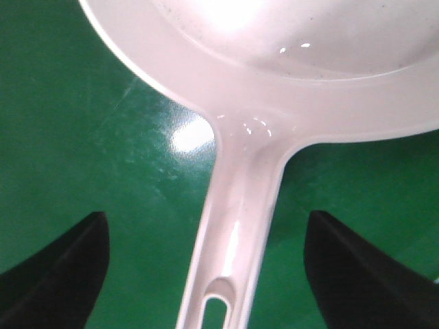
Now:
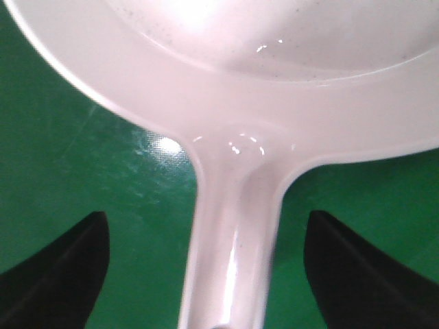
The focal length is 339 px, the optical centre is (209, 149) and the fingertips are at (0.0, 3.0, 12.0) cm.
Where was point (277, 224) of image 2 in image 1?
[277, 191]
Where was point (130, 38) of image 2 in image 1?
[167, 31]
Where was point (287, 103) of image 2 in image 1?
[295, 96]
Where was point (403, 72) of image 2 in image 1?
[398, 78]
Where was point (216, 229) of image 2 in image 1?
[227, 195]
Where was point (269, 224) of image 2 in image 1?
[270, 191]
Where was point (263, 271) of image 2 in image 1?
[261, 229]
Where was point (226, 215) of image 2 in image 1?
[236, 185]
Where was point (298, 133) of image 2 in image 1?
[300, 118]
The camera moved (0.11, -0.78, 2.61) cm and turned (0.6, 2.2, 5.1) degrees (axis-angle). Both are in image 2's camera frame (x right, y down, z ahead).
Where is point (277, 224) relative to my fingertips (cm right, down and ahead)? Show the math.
Match in image 1: (277, 191)
Lens distortion: small
Without the rotation = (277, 191) rotated by (-0.6, -2.2, -5.1) degrees = (267, 189)
Disparity in y = 189 − 224 = -35 px
Pixels from centre = 189 − 149 = 40 px
Depth = (focal length × move down − pixels from centre × move ahead) / disparity = (339 × (-0.78) − 40 × 2.61) / (-35) = (-264.42 − 104.4) / (-35) = -368.82 / (-35) = 10.5 cm
Right of the camera = (x − centre x) × depth / focal length = (277 − 209) × 10.5 / 339 = 2.1 cm
Down from the camera = (y − centre y) × depth / focal length = (224 − 149) × 10.5 / 339 = 2.3 cm
Offset = (right, down, depth) − fingertips = (2.1, 2.3, 10.5) − (0.0, 3.0, 12.0) = (2.1, -0.7, -1.5) cm
Would the fingertips close on that exact spot? maybe
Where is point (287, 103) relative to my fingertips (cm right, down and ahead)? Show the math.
Match in image 1: (295, 96)
Lens distortion: small, but the parallax is too slight for a reliable depth
Estimated depth ≈ 14.0 cm
Right of the camera = (x − centre x) × depth / focal length = (287 − 209) × 14.0 / 339 = 3.2 cm
Down from the camera = (y − centre y) × depth / focal length = (103 − 149) × 14.0 / 339 = -1.9 cm
Offset = (right, down, depth) − fingertips = (3.2, -1.9, 14.0) − (0.0, 3.0, 12.0) = (3.2, -4.9, 2.0) cm
Would the fingertips close on that exact spot? no
